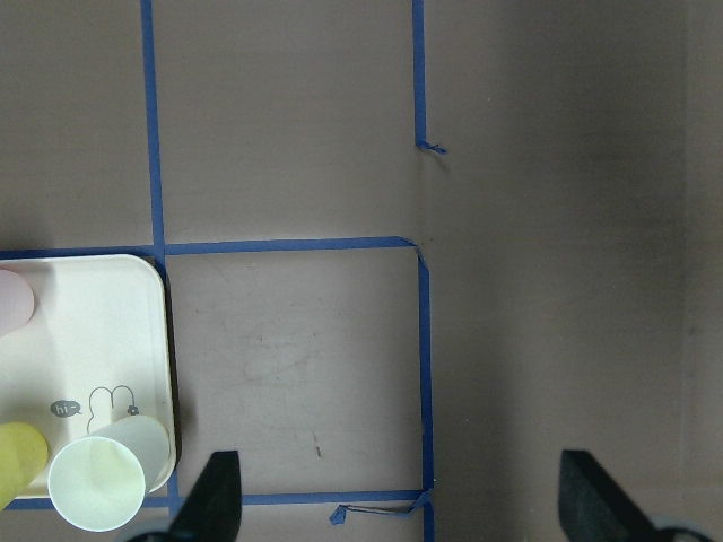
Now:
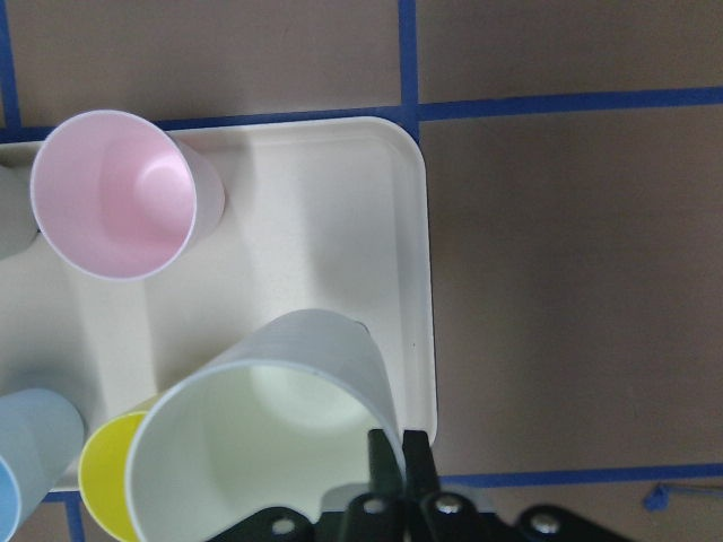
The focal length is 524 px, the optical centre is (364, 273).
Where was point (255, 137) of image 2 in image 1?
[56, 264]
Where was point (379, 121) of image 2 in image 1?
[131, 257]
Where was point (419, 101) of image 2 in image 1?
[165, 241]
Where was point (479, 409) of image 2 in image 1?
[210, 449]
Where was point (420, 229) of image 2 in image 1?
[164, 326]
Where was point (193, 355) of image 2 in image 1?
[12, 407]
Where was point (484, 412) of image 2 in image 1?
[213, 452]
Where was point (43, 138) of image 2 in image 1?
out of view
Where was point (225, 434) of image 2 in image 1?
out of view
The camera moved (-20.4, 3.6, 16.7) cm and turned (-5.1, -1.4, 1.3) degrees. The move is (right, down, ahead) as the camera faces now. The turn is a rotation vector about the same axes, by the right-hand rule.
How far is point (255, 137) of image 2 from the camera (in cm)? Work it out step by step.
Same point in image 1: (56, 264)
Lens distortion: small
Without the rotation = (56, 264) rotated by (5.1, 1.4, -1.3) degrees = (71, 224)
Shift in x = 71 - 255 = -184 px
Pixels from centre = 71 - 364 = -293 px
Depth = (focal length * move right - pixels from centre * move ahead) / shift = (524 * (-20.4) - (-293) * 16.7) / (-184) = (-10689.6 - (-4893.1)) / (-184) = -5796.5 / (-184) = 31.5 cm
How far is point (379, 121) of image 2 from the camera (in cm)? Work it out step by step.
Same point in image 1: (131, 257)
Lens distortion: small
Without the rotation = (131, 257) rotated by (5.1, 1.4, -1.3) degrees = (144, 216)
Shift in x = 144 - 379 = -235 px
Pixels from centre = 144 - 364 = -220 px
Depth = (focal length * move right - pixels from centre * move ahead) / shift = (524 * (-20.4) - (-220) * 16.7) / (-235) = (-10689.6 - (-3674)) / (-235) = -7015.6 / (-235) = 29.9 cm
